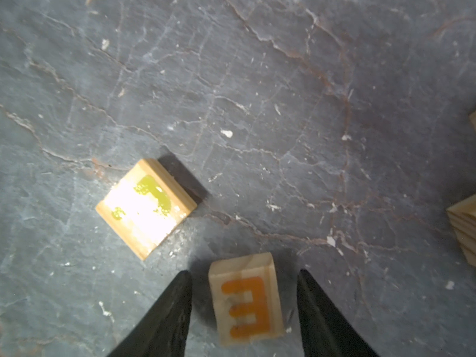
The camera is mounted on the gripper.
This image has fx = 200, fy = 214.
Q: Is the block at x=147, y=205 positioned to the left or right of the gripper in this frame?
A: left
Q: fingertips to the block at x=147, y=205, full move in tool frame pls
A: 42 mm to the left, 39 mm up, 7 mm forward
